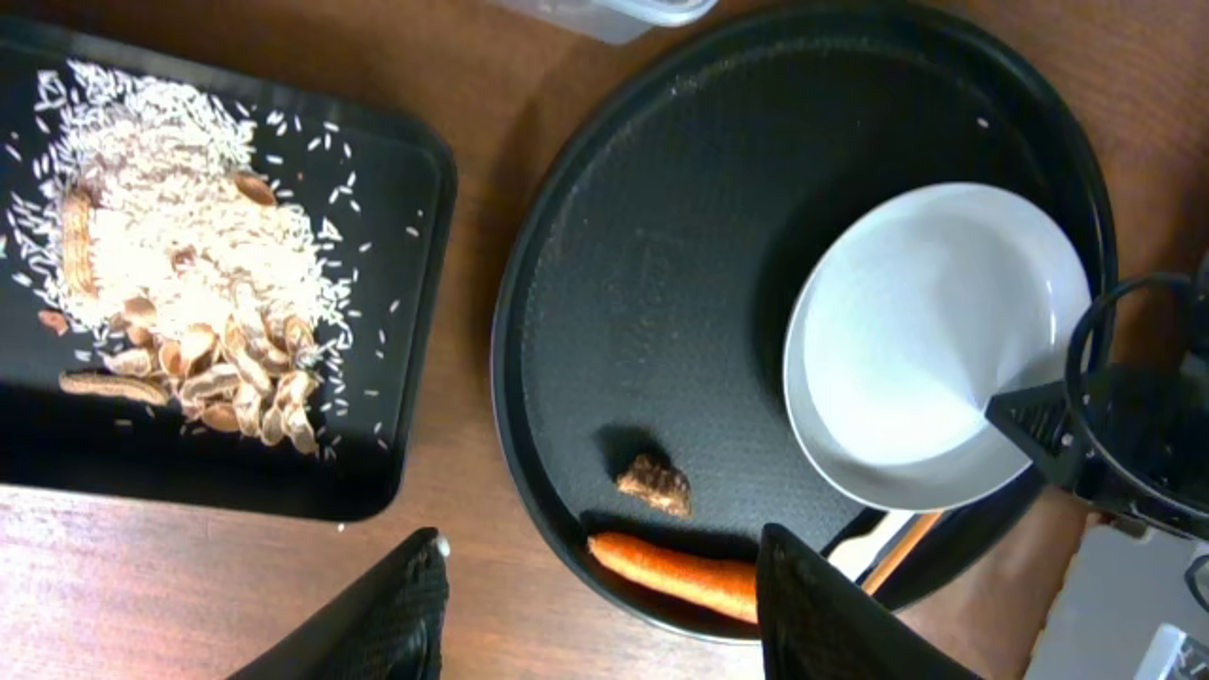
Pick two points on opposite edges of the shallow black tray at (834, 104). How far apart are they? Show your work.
Real span: about 34.1 cm
Edges: (533, 518), (1004, 47)
Apparent span = sqrt((1004 - 533)^2 + (518 - 47)^2) = 666 px
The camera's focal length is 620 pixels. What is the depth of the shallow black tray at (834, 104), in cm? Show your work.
Depth = focal length * real span / apparent span = 620 * 34.1 / 666 = 31.7 cm
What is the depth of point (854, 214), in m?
0.332
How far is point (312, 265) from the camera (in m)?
0.289
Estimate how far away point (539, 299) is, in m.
0.312
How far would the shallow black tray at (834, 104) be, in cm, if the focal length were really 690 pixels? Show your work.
Depth = focal length * real span / apparent span = 690 * 34.1 / 666 = 35.3 cm
